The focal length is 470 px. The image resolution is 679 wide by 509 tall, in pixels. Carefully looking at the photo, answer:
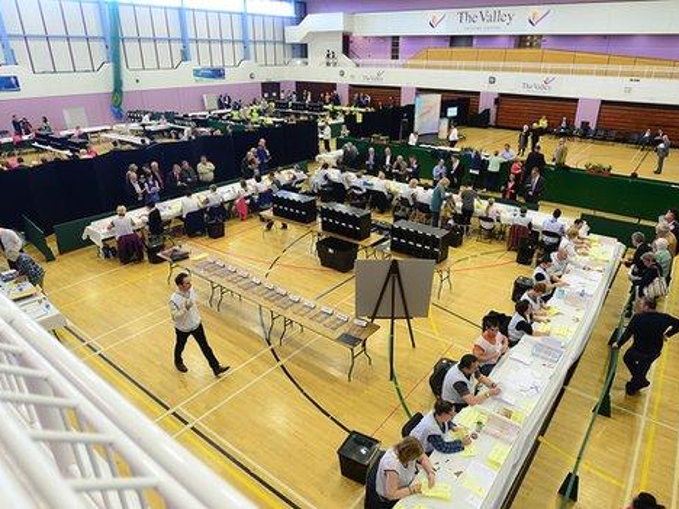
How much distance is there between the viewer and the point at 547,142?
28.0 meters

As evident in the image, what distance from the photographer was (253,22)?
41.0 meters

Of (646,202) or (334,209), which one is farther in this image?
(646,202)

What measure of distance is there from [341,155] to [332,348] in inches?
508

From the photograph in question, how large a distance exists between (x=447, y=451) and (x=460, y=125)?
31.2 m

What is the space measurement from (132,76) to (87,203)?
20920 millimetres

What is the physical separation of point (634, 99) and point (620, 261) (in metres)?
19.4

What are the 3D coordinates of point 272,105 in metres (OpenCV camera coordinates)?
(-5.14, -11.46, 35.86)

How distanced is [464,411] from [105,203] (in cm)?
1455

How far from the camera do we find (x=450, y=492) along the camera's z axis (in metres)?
4.85

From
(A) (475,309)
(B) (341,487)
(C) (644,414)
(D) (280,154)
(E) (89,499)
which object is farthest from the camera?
(D) (280,154)

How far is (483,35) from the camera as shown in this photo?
32.9m

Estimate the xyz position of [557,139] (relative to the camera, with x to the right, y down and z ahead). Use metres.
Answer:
(13.67, -7.16, 28.77)

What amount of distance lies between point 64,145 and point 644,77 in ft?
101

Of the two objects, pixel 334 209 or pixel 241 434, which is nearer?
pixel 241 434

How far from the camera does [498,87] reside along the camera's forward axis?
30.3 metres

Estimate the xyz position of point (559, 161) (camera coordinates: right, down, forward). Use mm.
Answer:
(8523, -3594, 17818)

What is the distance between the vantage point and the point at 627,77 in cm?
2544

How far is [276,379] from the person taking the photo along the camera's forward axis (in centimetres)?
849

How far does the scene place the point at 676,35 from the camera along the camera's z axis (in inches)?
1066

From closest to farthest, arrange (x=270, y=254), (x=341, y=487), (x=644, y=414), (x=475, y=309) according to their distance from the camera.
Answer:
(x=341, y=487) → (x=644, y=414) → (x=475, y=309) → (x=270, y=254)

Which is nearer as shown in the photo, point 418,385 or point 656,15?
point 418,385

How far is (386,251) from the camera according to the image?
12.8 metres
